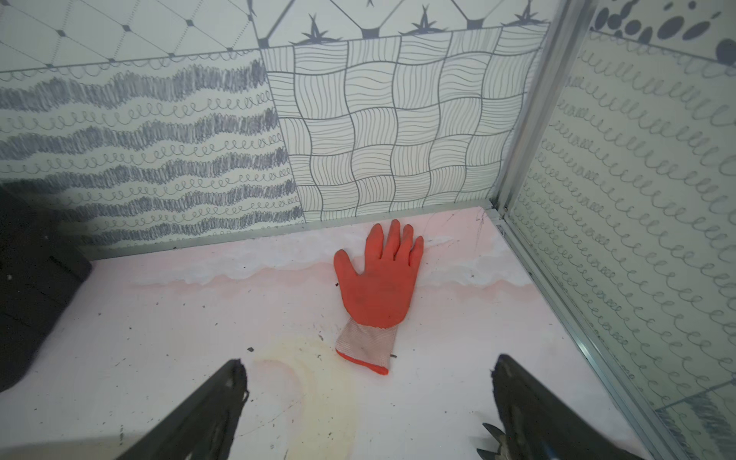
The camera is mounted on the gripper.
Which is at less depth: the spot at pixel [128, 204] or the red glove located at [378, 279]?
The red glove located at [378, 279].
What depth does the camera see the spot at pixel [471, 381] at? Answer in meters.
0.291m.
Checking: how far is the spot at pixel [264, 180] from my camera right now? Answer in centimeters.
43.3cm.
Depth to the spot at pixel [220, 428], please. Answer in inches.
3.2in.
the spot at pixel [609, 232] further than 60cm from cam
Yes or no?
No.
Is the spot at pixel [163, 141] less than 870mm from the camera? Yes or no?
Yes.
